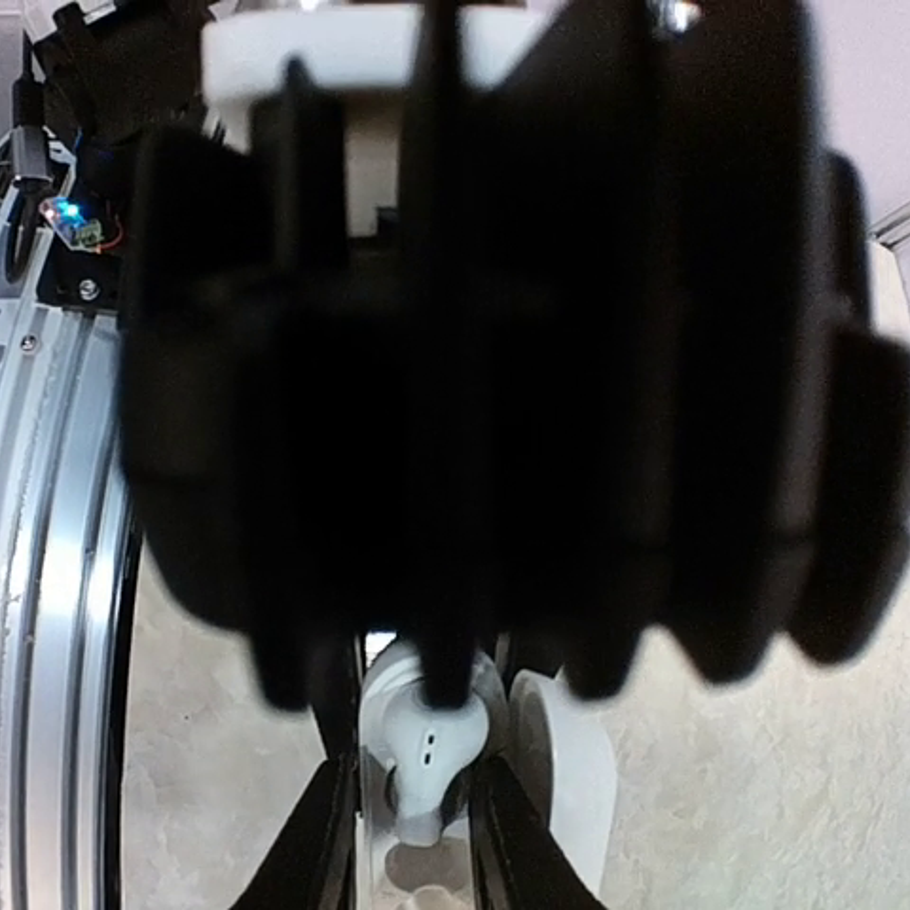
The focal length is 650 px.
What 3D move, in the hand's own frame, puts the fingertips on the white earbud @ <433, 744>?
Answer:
right 0.3cm, up 1.0cm, forward 0.0cm
